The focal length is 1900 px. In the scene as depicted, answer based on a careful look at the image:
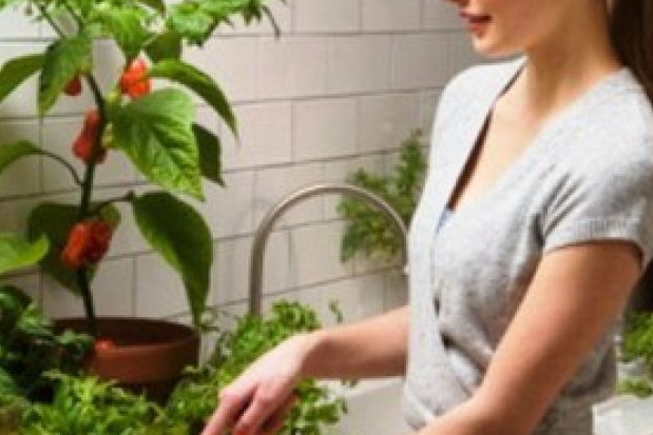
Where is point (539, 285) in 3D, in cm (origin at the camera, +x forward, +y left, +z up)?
(195, -22, -7)

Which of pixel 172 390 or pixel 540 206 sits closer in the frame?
pixel 540 206

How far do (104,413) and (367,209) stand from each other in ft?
3.69

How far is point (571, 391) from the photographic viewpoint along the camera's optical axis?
2.07 m

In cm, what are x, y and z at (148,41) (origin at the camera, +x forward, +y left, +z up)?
(250, 23, 23)

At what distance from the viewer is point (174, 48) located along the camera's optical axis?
2.51m

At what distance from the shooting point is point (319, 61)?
318 centimetres

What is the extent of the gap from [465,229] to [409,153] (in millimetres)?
1358

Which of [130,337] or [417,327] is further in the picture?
[130,337]

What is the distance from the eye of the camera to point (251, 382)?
2172 mm

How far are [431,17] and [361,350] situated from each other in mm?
1377

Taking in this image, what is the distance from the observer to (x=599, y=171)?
6.40 feet

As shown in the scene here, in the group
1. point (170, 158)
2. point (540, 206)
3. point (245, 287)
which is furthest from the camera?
point (245, 287)

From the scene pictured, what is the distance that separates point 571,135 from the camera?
2006mm

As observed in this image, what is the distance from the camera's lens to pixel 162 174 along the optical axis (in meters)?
2.33

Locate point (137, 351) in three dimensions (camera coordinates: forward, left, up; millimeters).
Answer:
(2389, 238, -169)

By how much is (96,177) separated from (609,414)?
0.89 metres

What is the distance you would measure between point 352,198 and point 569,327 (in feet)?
4.30

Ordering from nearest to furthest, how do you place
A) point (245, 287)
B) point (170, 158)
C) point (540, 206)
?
point (540, 206) < point (170, 158) < point (245, 287)

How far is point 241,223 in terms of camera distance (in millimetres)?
3009

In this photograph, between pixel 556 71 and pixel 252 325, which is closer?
pixel 556 71

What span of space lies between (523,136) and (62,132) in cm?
79

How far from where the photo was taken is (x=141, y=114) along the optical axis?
7.80 feet
